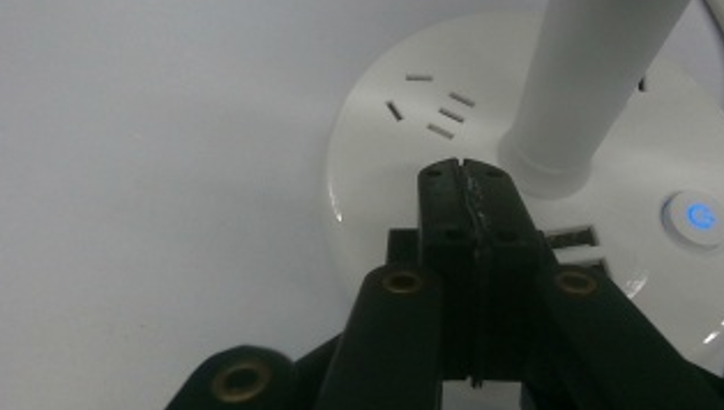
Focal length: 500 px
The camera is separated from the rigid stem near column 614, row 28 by 8 centimeters.
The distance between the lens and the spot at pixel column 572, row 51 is 9 centimeters.
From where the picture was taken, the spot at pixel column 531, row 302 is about 7 centimeters away.
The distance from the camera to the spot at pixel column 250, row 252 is 16 centimeters.
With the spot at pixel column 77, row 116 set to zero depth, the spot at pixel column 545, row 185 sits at -6 centimeters.
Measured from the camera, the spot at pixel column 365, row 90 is 14 centimeters away.
